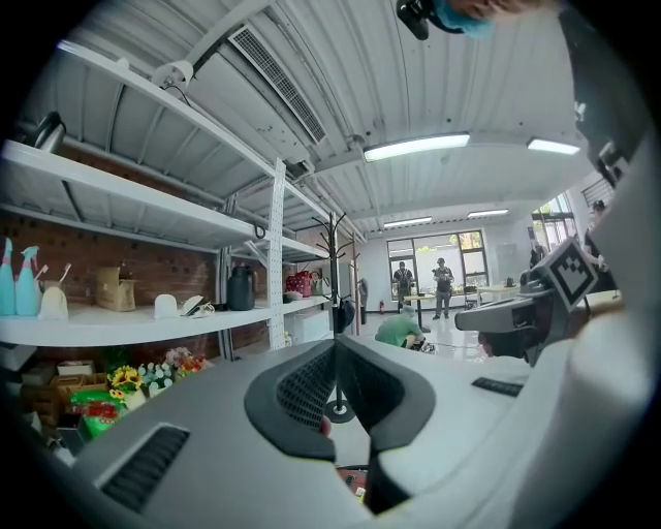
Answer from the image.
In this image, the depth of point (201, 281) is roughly 0.96 m.
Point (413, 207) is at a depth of 3.25 m.
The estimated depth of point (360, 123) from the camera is 1.39 m.
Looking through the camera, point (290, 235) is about 1.98 m away.
